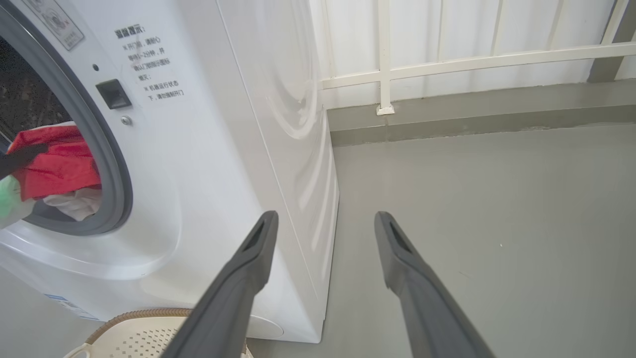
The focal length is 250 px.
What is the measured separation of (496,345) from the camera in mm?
405

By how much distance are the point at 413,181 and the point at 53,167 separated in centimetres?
83.5

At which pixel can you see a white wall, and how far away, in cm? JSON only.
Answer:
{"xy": [432, 30], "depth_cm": 95.4}

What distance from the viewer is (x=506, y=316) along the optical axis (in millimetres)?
446

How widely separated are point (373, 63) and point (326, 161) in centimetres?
73.1

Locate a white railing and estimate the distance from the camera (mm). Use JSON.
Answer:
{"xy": [447, 63], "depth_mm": 980}

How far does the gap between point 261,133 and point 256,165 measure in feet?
0.118

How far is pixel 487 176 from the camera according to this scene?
0.762 meters

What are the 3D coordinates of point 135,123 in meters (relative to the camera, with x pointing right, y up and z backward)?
(-0.167, 0.071, -0.218)

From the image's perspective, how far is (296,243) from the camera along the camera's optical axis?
34.6 centimetres

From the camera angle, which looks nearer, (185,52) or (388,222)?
(388,222)

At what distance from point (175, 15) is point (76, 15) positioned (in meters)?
0.092

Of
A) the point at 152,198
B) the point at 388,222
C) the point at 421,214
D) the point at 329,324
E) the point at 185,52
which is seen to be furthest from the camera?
the point at 421,214

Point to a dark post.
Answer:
[603, 70]

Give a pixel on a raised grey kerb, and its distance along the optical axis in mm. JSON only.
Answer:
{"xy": [497, 114], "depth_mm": 931}

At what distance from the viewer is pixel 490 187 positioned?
72.5 centimetres

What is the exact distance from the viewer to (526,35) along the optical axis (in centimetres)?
90.2

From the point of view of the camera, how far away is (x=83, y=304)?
503 mm

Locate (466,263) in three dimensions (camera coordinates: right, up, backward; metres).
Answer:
(0.340, -0.144, -0.549)

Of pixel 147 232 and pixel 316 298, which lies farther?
pixel 316 298

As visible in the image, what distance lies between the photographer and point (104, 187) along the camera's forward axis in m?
0.278
